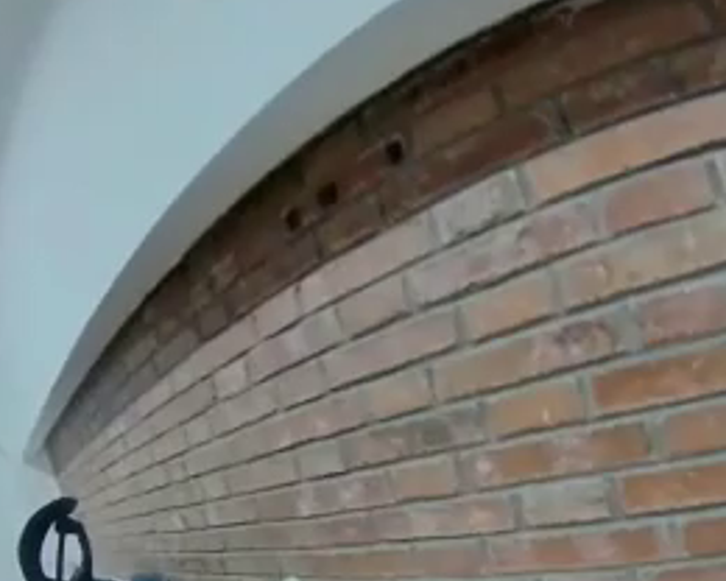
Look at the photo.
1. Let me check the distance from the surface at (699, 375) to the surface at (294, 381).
57.5 centimeters
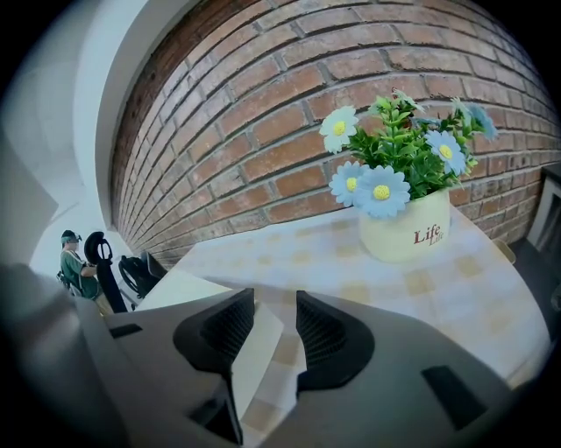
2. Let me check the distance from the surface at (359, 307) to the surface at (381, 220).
9.5 centimeters
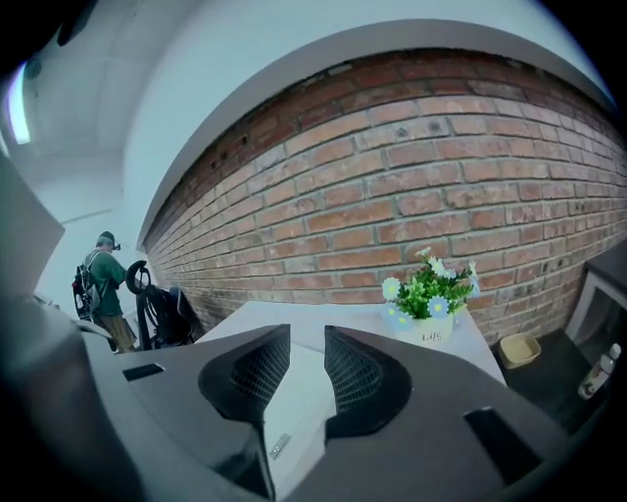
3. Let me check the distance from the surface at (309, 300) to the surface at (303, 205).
31.9 centimeters
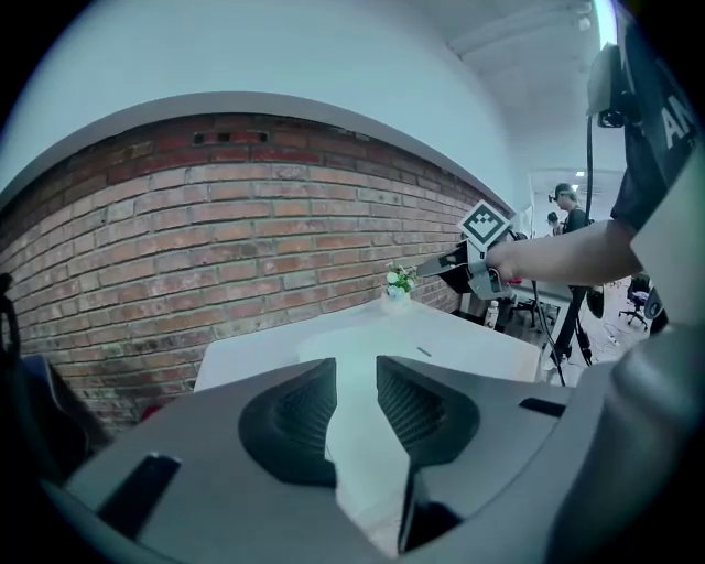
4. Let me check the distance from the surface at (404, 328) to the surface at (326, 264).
34.6 centimeters
